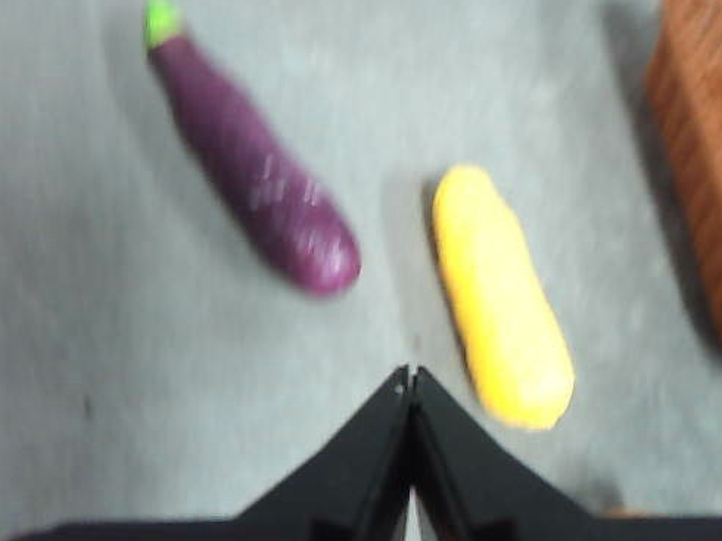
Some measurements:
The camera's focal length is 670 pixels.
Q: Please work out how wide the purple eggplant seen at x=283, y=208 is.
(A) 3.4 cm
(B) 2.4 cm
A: (A) 3.4 cm
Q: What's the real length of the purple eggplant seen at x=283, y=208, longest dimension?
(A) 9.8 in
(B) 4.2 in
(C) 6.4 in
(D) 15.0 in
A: (C) 6.4 in
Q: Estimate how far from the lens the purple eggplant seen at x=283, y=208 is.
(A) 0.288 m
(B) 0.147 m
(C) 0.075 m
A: (A) 0.288 m
